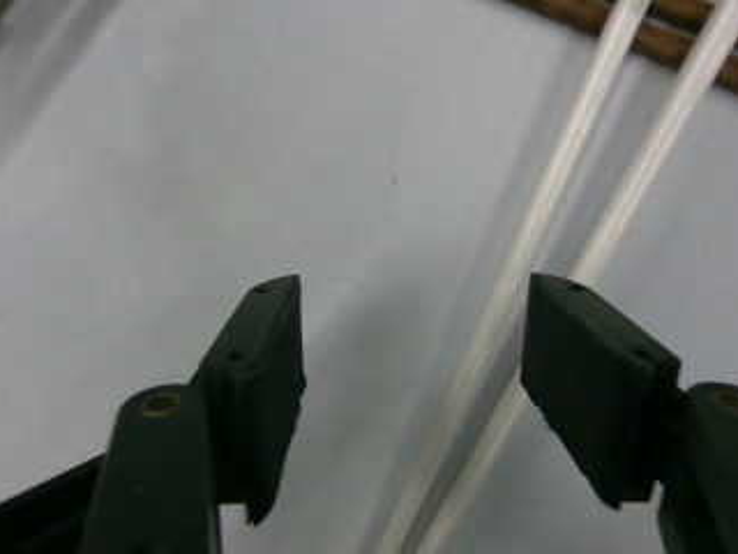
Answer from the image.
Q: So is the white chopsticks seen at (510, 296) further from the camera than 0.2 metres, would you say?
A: No
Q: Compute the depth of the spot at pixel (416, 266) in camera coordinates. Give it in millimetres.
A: About 132 millimetres
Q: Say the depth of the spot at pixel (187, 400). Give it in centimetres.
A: About 6.6 centimetres
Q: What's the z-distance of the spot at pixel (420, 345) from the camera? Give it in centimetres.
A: About 13.2 centimetres
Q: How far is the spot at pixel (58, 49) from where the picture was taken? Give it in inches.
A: About 5.4 inches
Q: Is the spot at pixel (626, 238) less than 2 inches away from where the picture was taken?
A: No
